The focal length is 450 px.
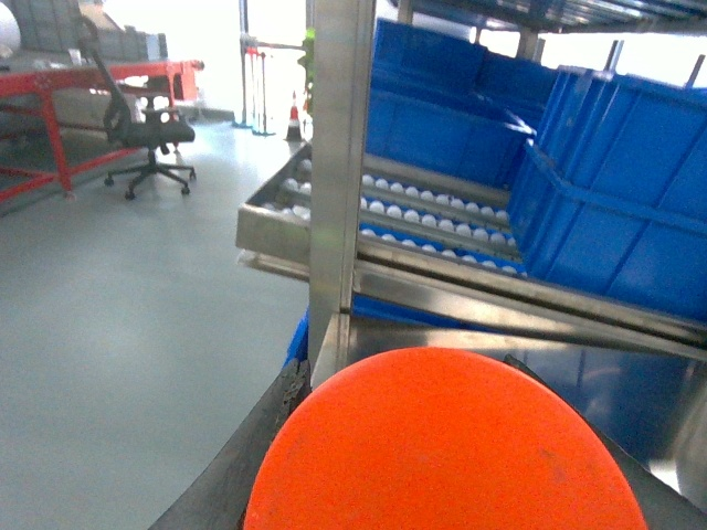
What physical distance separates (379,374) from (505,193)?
110.3 cm

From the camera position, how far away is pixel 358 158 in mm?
562

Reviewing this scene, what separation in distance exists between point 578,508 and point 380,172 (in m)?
1.063

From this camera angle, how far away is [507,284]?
2.268 ft

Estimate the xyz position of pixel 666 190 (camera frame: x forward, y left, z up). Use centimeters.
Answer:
(64.8, -44.8, 12.1)

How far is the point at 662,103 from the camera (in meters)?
0.598

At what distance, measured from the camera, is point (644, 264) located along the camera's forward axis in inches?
27.64

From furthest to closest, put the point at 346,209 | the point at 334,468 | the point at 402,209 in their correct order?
1. the point at 402,209
2. the point at 346,209
3. the point at 334,468

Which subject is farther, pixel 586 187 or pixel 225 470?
pixel 586 187

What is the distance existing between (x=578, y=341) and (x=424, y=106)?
0.660 metres

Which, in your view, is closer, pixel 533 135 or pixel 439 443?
pixel 439 443

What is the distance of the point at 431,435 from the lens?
2.47 inches

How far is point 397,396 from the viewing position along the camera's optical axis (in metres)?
0.066

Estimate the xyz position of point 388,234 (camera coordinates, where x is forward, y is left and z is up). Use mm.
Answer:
(822, -47, 70)

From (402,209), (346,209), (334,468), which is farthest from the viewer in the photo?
(402,209)

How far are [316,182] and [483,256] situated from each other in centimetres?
38.7

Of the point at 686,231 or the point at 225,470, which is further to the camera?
the point at 686,231

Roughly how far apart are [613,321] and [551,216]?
0.192 metres

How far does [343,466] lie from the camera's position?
61mm

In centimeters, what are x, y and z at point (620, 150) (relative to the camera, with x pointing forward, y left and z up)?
(63.6, -37.2, 17.6)

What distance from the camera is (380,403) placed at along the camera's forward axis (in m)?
0.066

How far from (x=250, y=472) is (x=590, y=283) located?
776 millimetres

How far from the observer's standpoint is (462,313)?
67.9 centimetres
